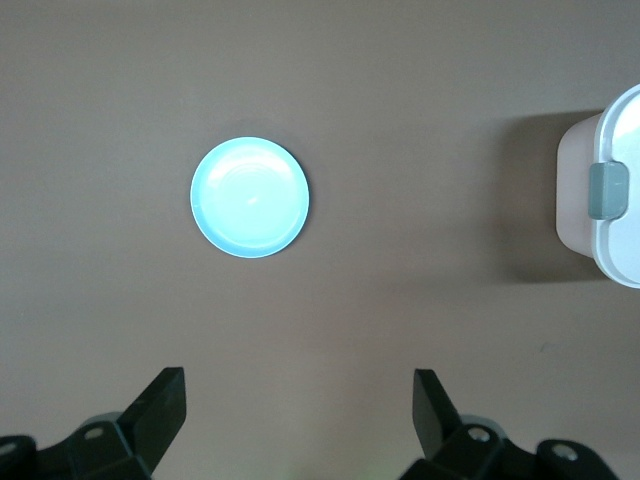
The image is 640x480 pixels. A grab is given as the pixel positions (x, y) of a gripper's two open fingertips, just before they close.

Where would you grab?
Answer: [[240, 132], [245, 164]]

